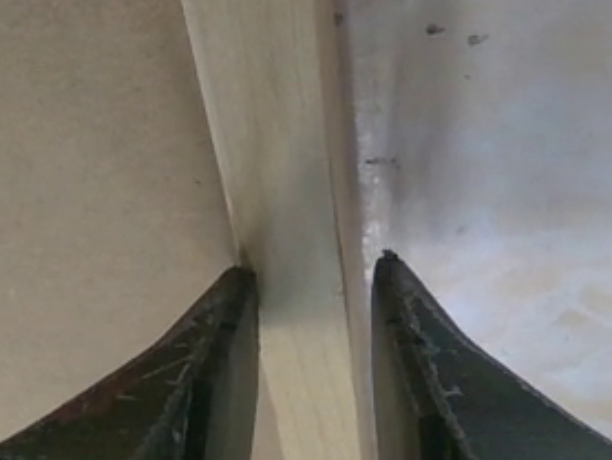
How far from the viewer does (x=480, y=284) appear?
0.544 ft

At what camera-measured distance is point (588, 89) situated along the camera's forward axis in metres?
0.129

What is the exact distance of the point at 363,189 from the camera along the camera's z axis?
14.9cm

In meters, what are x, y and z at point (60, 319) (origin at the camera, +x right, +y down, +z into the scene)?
(-0.044, 0.016, 0.177)

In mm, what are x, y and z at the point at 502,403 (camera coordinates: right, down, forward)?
(18, 16, 89)

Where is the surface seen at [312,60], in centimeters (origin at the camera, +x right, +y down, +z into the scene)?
(0.1, -2.1, 11.6)

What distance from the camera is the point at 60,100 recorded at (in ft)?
0.438

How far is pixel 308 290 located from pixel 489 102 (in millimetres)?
41

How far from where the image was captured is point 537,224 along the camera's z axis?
15.2cm

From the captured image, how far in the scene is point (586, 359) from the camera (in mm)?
181

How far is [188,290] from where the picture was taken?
168 mm

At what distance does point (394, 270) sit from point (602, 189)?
3.6 cm

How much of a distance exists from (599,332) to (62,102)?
10.3cm

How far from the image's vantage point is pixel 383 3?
0.396 feet

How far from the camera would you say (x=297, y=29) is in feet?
0.370
